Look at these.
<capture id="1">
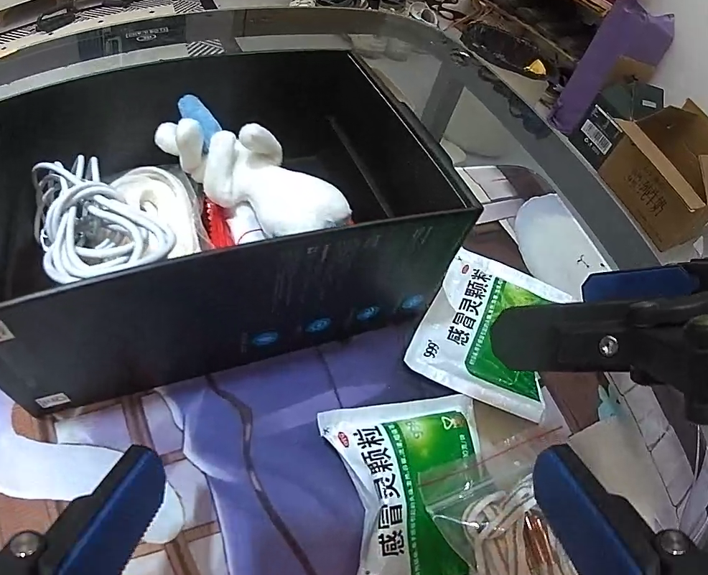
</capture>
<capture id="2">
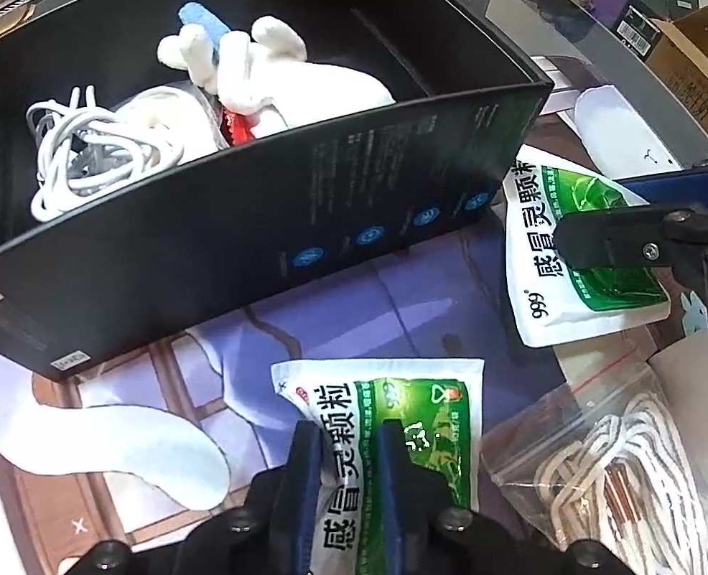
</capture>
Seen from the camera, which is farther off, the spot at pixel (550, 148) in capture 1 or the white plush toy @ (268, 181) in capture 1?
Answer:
spot at pixel (550, 148) in capture 1
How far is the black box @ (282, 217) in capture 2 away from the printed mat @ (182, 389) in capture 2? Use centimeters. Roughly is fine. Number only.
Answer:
7
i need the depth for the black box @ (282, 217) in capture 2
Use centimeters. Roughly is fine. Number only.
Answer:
11
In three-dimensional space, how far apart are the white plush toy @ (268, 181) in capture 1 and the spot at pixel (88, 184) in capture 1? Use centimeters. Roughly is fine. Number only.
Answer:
7
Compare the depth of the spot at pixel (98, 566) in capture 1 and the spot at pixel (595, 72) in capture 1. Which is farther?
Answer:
spot at pixel (595, 72) in capture 1
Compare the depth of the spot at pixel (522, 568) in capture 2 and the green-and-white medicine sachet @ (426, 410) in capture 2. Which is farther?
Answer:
green-and-white medicine sachet @ (426, 410) in capture 2
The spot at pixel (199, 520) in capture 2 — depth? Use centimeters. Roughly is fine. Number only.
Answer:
12
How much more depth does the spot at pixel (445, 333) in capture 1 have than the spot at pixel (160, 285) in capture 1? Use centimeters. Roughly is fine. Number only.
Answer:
9
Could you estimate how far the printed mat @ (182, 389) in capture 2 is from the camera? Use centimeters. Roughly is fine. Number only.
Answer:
14
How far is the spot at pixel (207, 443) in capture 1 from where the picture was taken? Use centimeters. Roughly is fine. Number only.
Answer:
15
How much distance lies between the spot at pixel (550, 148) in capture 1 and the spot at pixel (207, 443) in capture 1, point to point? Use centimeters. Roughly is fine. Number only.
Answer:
38
